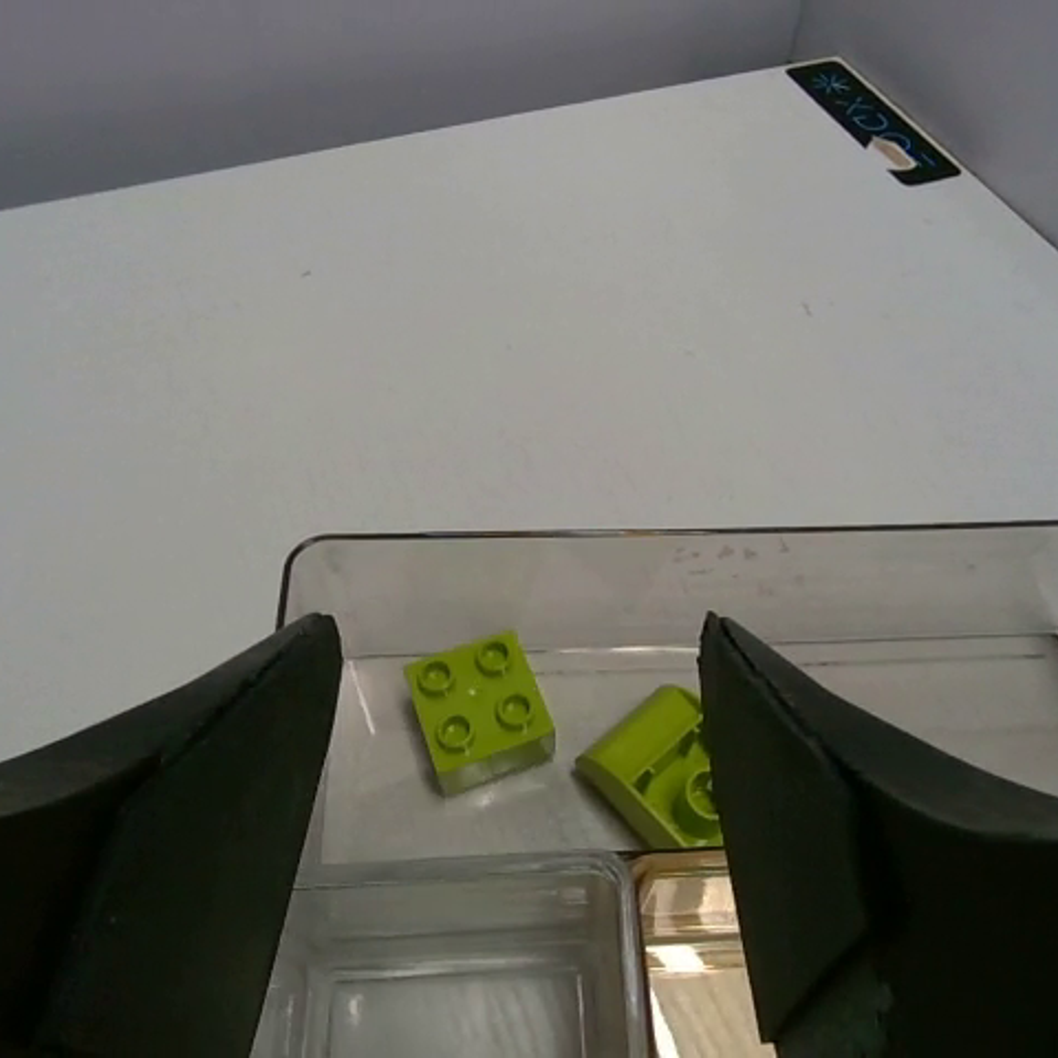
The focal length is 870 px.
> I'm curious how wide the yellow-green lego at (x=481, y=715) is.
3.1 cm.
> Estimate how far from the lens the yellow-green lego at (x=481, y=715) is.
22.2 cm.
